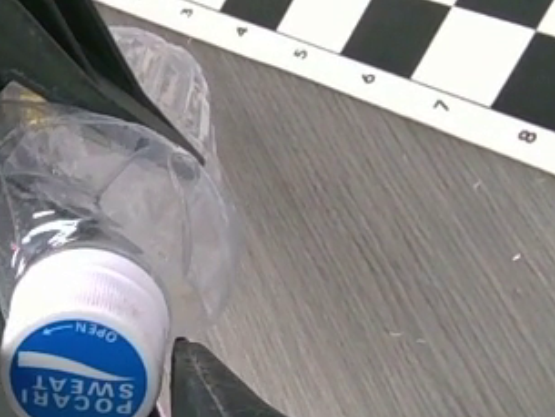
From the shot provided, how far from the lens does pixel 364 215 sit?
37.1 cm

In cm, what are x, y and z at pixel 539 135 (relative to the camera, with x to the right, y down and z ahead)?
(10.2, -2.9, 35.3)

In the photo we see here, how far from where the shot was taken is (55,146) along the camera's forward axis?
0.171 meters

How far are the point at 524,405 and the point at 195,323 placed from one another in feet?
0.637

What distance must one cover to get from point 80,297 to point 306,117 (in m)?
0.273

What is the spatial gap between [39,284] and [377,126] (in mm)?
262

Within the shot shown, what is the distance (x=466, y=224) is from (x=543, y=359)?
6.1cm

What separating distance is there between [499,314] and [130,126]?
21.0 centimetres

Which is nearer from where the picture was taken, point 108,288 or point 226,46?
point 108,288

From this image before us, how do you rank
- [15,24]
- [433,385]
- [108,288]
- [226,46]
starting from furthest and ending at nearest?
[226,46] → [433,385] → [15,24] → [108,288]

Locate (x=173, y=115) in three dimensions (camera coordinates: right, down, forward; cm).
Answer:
(-3.3, -2.9, 24.8)

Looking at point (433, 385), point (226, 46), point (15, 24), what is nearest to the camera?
point (15, 24)

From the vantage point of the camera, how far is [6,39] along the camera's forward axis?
0.182 m

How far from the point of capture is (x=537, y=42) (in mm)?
364

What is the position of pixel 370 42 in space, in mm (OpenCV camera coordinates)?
(40, -76, 391)

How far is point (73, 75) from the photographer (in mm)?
192

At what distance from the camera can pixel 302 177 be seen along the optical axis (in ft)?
1.266

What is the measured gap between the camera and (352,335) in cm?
35.8

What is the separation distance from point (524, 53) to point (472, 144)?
0.140 feet

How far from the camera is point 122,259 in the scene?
145 millimetres

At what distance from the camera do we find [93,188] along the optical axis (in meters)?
0.161

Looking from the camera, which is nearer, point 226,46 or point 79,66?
point 79,66
